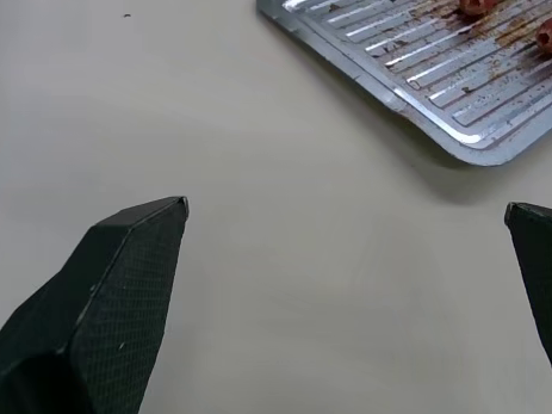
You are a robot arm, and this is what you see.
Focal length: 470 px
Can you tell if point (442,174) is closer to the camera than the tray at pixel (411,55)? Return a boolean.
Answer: True
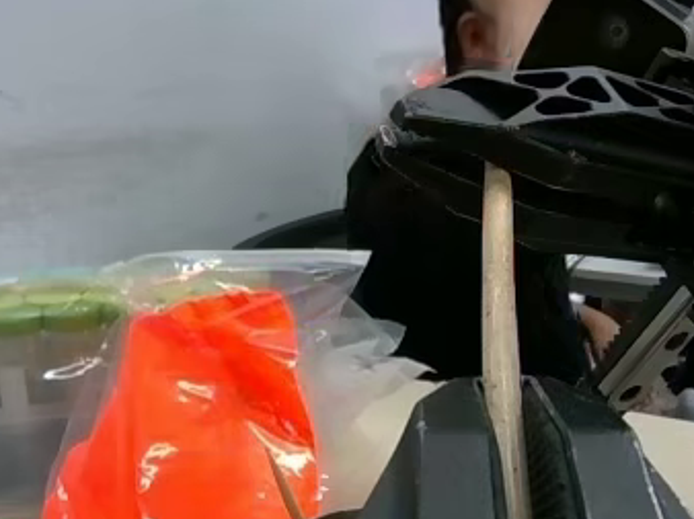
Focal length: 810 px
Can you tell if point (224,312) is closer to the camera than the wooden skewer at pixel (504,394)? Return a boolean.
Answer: False
